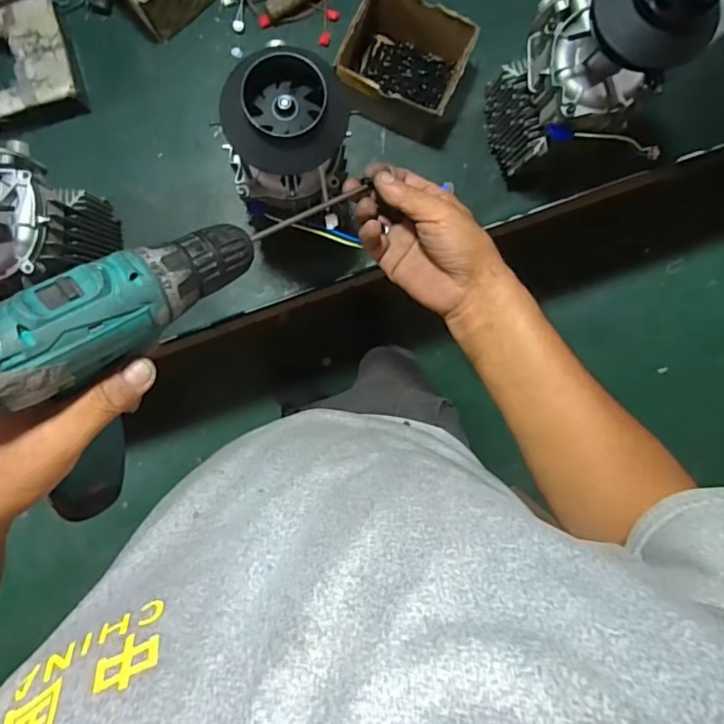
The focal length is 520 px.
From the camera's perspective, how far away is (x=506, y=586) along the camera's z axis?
228mm

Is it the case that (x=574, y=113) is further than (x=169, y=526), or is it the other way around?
(x=574, y=113)

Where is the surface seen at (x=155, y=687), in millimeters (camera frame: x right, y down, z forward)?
(-79, 121, 211)

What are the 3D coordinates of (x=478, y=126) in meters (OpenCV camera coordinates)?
(0.169, -0.348, 0.735)

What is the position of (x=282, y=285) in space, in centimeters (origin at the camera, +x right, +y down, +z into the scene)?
(-11.5, -11.3, 72.5)

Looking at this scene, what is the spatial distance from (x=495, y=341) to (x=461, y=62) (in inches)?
16.69

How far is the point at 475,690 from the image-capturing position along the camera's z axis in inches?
7.37

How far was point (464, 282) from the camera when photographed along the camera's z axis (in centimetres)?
41.5

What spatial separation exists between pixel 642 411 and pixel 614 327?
26.7 centimetres

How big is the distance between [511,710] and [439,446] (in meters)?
0.303

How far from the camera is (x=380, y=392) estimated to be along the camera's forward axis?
67.1cm

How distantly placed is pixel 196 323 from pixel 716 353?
4.832 ft

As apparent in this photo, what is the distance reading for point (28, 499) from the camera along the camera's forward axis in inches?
11.43

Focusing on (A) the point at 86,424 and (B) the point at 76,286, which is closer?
(B) the point at 76,286

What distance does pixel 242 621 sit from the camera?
234mm

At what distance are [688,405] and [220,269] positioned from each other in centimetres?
163.6

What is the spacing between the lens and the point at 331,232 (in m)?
0.527

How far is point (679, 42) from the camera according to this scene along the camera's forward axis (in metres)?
0.420

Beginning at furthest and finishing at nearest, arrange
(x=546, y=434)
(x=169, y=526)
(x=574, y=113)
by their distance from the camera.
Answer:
(x=574, y=113), (x=546, y=434), (x=169, y=526)

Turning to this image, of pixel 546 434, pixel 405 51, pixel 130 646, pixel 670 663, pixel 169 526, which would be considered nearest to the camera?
pixel 670 663

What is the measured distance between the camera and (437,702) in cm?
18.5

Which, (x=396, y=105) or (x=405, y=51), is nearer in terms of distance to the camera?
(x=396, y=105)

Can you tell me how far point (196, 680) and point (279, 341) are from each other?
1.195m
